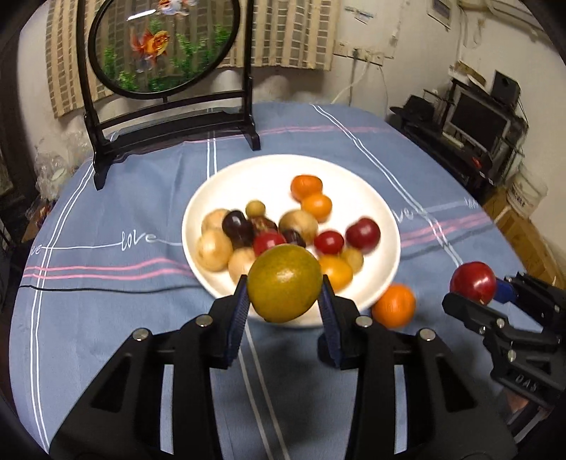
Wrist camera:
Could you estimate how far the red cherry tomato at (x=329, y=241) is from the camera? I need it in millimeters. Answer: 223 mm
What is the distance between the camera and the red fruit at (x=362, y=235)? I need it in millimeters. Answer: 224 mm
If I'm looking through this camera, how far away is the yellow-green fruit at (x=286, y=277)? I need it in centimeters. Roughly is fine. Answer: 9 cm
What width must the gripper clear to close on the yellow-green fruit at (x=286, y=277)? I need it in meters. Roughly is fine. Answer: 0.04 m
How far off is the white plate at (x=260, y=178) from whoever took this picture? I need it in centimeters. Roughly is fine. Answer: 31 cm
